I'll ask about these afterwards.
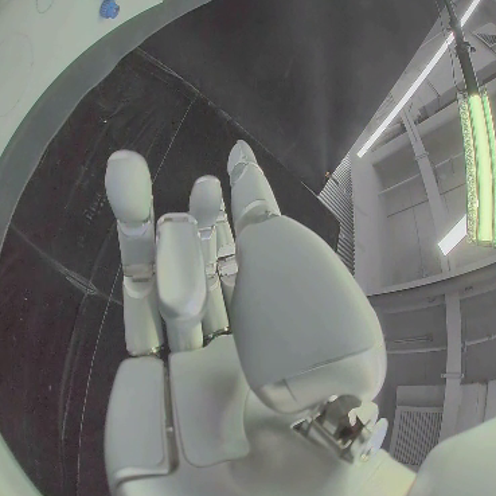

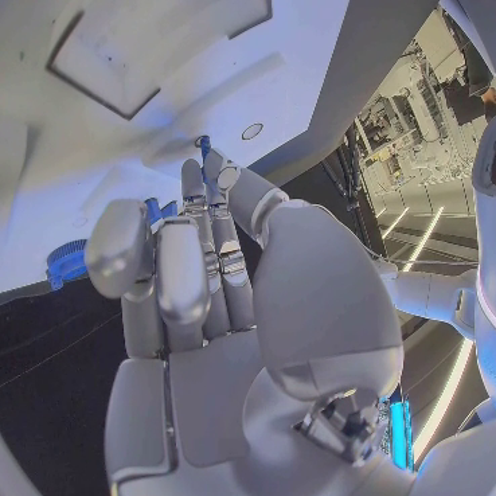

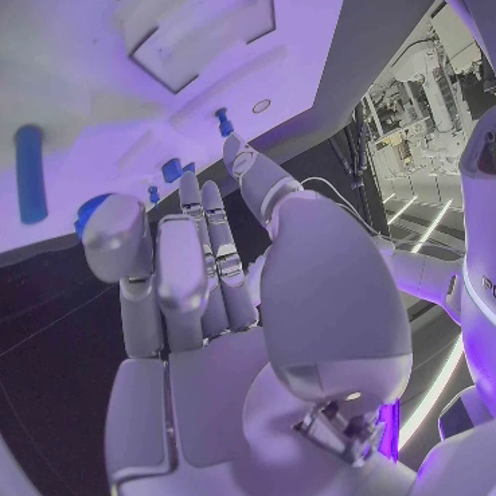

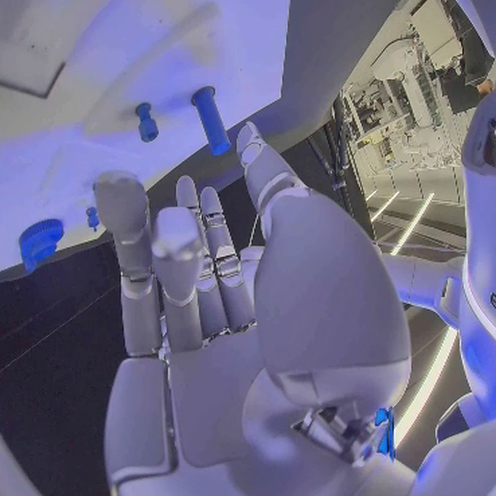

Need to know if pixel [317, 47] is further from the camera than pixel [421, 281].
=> no
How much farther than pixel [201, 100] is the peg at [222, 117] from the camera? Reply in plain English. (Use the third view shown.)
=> 2.3 centimetres more distance.
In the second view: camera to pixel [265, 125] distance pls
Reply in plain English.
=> Close to 16.0 centimetres.
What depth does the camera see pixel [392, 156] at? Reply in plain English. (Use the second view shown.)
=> Looks like 268.5 centimetres.
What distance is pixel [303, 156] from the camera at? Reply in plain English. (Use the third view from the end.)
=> It's about 39.6 centimetres away.
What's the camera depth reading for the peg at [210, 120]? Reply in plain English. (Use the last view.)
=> Around 11.9 centimetres.
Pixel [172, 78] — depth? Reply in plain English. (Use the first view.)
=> Around 67.9 centimetres.
